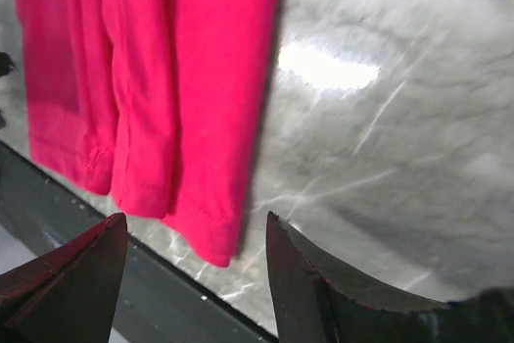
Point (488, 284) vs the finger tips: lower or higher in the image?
lower
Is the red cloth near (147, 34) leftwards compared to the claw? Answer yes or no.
yes
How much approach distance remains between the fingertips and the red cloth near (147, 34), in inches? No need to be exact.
roughly 3 inches
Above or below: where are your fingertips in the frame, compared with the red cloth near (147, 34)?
below
